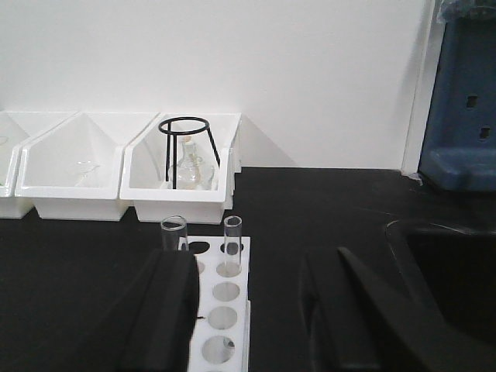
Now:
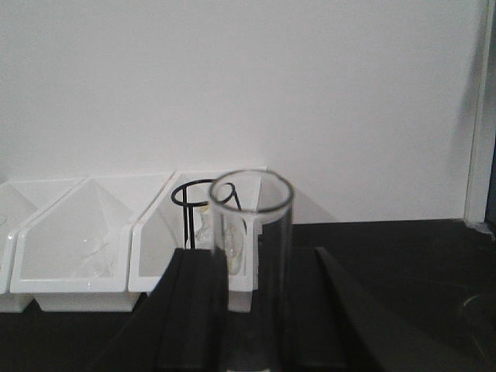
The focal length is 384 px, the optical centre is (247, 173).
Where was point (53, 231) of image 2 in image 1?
[51, 151]
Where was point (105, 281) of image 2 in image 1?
[99, 190]
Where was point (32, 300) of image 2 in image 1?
[32, 208]
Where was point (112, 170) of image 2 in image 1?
[103, 106]
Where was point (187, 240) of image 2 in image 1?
[169, 168]
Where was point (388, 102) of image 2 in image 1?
[347, 63]
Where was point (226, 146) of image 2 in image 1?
[207, 92]
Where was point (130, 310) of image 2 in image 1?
[118, 220]
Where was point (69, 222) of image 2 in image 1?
[64, 146]
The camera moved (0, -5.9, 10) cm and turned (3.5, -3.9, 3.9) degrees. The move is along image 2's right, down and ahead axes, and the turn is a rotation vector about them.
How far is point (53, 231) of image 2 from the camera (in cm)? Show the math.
Same point in image 1: (51, 151)
Lens distortion: small
With the camera's turn undone = (51, 151) rotated by (-3.5, 3.9, -3.9) degrees = (83, 187)
Disparity in y = 187 - 231 = -44 px
Pixels from centre = 187 - 173 = 14 px
Depth = (focal length * move down - pixels from centre * move ahead) / disparity = (384 * (-5.9) - 14 * 10) / (-44) = (-2265.6 - 140) / (-44) = -2405.6 / (-44) = 54.7 cm
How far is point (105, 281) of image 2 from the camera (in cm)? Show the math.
Same point in image 1: (99, 190)
Lens distortion: small
With the camera's turn undone = (99, 190) rotated by (-3.5, 3.9, -3.9) degrees = (130, 222)
Disparity in y = 222 - 281 = -59 px
Pixels from centre = 222 - 173 = 49 px
Depth = (focal length * move down - pixels from centre * move ahead) / disparity = (384 * (-5.9) - 49 * 10) / (-59) = (-2265.6 - 490) / (-59) = -2755.6 / (-59) = 46.7 cm
